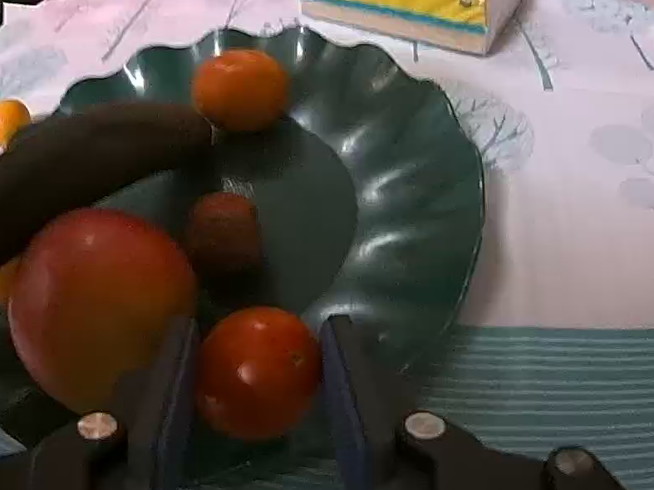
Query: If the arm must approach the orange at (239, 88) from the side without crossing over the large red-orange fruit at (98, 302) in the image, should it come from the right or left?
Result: right
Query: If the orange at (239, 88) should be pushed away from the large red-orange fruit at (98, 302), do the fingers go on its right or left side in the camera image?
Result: left
